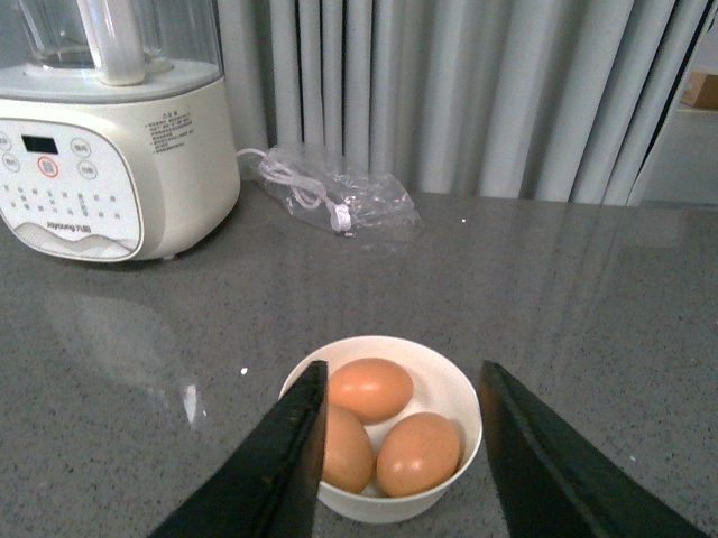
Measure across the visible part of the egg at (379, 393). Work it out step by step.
True span ≈ 4.7 cm
Opposite edges: (339, 368), (403, 408)
Span in the image = √((403 − 339)² + (408 − 368)²) = 75 px
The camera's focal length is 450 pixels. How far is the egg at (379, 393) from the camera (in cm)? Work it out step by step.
Depth = focal length × true span ÷ span in the image = 450 × 4.7 ÷ 75 = 28.2 cm
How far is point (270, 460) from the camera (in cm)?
6.8
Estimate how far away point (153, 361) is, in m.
0.35
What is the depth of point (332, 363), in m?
0.30
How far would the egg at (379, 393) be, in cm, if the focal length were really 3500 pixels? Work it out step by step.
Depth = focal length × true span ÷ span in the image = 3500 × 4.7 ÷ 75 = 219.3 cm
